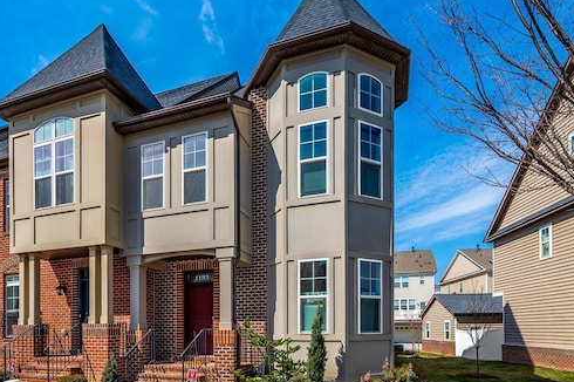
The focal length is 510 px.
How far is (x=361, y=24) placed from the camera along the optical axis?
11.6 m

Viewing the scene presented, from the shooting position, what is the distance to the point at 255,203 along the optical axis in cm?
1268

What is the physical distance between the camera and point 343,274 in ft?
35.6

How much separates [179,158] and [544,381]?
11554 millimetres

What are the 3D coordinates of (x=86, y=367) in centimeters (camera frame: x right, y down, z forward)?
(-489, 429, 1210)

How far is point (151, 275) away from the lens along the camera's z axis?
13.8 meters

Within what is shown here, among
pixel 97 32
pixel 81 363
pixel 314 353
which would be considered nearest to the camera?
pixel 314 353

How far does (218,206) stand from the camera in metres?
12.2

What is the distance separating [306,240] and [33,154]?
8.15 m

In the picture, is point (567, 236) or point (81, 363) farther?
point (567, 236)

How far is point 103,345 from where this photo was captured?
12.1 m

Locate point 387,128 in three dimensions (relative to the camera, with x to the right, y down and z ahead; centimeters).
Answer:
(237, -149, 1218)

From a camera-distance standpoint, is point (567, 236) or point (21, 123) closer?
point (21, 123)

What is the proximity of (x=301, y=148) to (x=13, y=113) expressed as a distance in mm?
8514

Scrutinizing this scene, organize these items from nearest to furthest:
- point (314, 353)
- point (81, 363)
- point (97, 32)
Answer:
1. point (314, 353)
2. point (81, 363)
3. point (97, 32)

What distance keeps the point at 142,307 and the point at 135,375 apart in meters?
1.64

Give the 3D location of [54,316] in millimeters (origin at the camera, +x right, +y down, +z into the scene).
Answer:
(-6941, 3757, 14770)

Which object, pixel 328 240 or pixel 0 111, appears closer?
pixel 328 240

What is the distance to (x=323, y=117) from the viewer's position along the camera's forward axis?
11.5 m

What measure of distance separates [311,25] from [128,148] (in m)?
5.81

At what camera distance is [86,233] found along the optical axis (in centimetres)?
1271

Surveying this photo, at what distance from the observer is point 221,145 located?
1240cm

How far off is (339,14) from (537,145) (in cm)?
622
